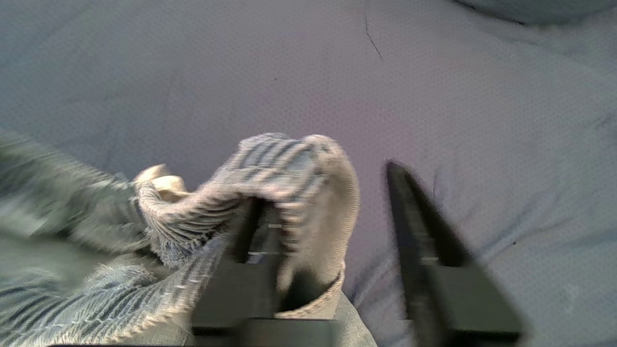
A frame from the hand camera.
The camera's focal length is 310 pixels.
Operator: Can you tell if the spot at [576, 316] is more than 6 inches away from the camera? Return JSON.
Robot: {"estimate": true}
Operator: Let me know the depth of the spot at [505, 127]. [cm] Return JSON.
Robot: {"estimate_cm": 48.7}
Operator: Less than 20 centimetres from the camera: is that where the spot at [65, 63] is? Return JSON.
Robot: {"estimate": false}
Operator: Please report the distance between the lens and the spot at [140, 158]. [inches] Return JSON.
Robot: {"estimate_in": 16.0}
